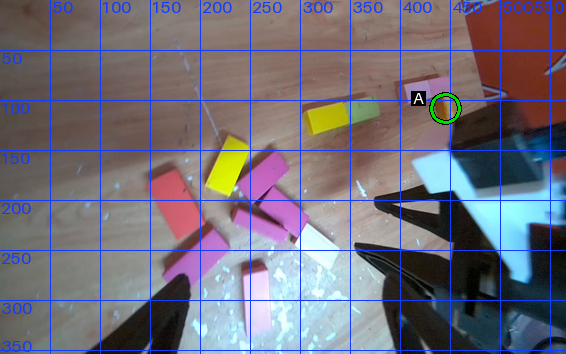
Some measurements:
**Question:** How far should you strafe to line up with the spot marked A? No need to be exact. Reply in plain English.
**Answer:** The lateral offset of the spot marked A from the gripper fingertips is 0.28 metres to the right.

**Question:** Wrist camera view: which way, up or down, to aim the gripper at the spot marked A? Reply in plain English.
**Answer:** In the camera picture, the jaws need to travel toward the spot marked A by going up.

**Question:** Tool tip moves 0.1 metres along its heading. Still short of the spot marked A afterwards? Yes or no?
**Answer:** Yes

